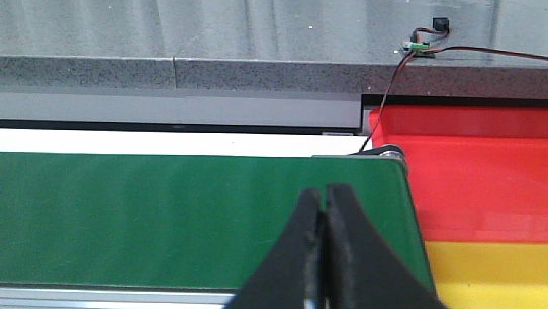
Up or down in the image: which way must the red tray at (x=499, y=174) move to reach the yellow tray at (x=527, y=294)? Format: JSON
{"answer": "down"}
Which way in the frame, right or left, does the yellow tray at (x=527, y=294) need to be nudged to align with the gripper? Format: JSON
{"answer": "left"}
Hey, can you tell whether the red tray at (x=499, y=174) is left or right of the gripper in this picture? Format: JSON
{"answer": "right"}
